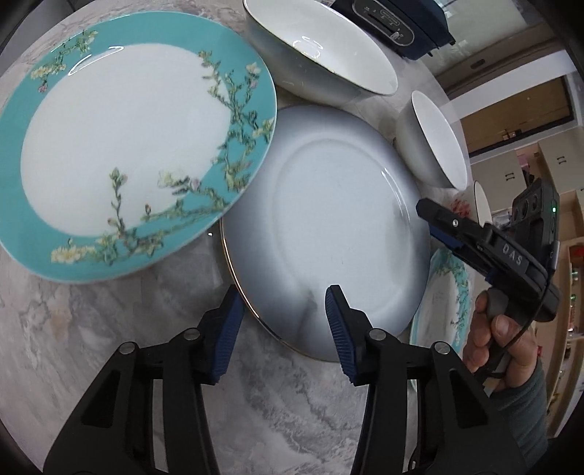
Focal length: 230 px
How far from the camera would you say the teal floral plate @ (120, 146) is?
10.8 cm
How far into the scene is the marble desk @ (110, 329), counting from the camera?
9.2 cm
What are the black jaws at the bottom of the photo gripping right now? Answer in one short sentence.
They are open and not gripping anything.
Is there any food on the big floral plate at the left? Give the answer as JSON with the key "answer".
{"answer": "no"}
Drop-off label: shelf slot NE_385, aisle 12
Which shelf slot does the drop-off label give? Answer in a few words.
Shelf slot NE_385
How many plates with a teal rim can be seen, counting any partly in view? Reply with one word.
Two
